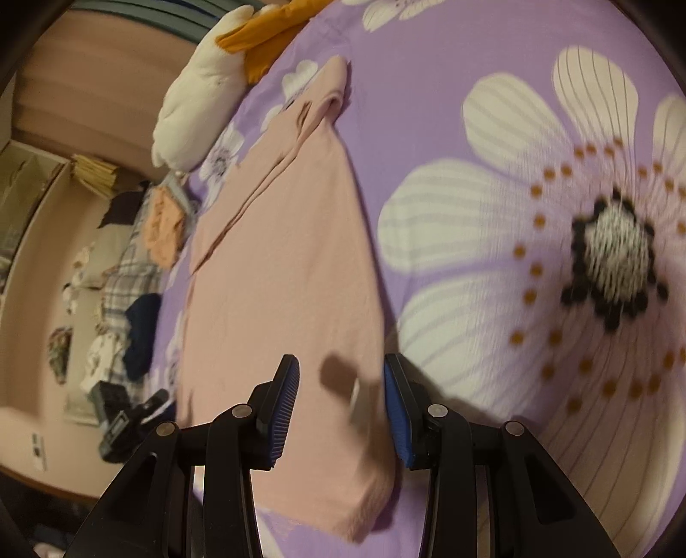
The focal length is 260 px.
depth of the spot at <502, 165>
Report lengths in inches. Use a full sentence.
The z-distance from the camera to the spot at <502, 165> is 3.8 in.

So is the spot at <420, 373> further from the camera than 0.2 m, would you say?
no

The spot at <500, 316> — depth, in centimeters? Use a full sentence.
The spot at <500, 316> is at a depth of 8.6 cm.

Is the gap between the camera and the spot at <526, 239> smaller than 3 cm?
no

